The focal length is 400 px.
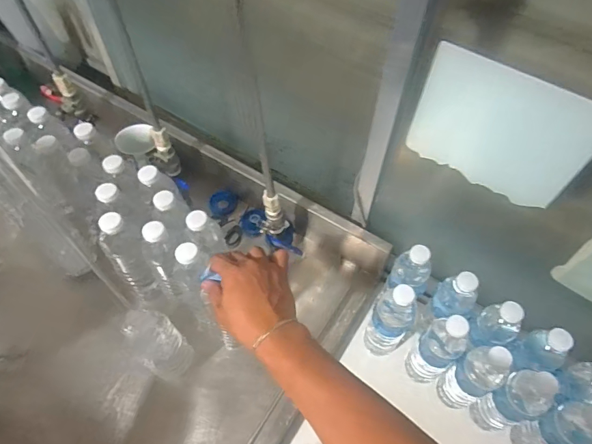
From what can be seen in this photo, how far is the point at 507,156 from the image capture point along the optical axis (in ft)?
1.670

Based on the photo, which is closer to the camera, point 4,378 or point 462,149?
point 462,149

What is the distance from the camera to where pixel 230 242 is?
32.95 inches

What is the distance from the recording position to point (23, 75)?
41.06 inches

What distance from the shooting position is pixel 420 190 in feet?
2.248

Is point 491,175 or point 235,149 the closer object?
point 491,175

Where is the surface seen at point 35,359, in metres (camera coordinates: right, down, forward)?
(-0.438, 0.233, 0.708)

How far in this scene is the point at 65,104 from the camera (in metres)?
0.824

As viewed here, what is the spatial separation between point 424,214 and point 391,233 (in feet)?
0.238

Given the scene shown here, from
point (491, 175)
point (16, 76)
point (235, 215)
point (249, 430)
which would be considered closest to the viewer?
point (491, 175)

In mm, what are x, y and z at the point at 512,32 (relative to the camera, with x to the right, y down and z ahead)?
(362, -316, 656)

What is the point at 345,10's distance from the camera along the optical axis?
0.866 metres

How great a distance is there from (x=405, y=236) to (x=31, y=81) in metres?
1.005

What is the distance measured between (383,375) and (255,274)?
394 mm

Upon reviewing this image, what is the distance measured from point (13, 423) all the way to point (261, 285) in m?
0.509

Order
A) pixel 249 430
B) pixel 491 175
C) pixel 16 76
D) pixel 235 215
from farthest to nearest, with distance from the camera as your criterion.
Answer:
pixel 16 76, pixel 235 215, pixel 249 430, pixel 491 175

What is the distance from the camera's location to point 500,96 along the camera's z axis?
47.1 cm

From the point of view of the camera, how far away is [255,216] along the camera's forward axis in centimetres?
84.3

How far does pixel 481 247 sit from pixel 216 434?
528mm

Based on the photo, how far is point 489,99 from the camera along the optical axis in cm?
48.1

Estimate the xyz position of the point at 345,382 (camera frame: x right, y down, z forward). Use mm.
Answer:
(47, 150, 377)

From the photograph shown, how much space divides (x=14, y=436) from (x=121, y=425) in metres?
0.166

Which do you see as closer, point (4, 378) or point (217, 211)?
point (4, 378)
